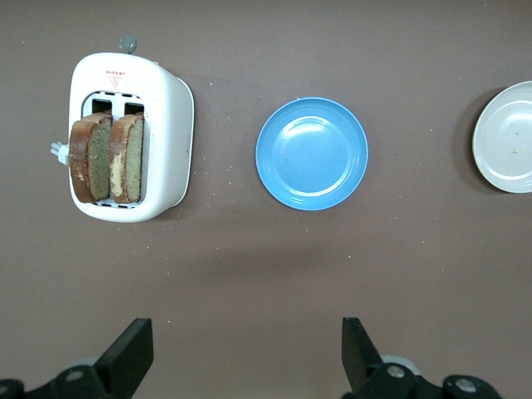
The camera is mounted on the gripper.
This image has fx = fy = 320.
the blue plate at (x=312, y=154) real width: 20 centimeters
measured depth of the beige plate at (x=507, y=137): 59 centimeters
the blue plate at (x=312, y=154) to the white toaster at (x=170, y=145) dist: 26 centimeters
